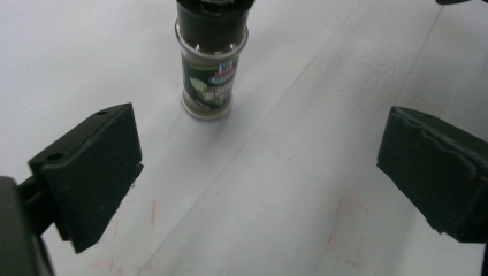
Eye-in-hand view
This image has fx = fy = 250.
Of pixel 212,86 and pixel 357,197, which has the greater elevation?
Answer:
pixel 212,86
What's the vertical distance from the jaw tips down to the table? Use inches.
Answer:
3.5
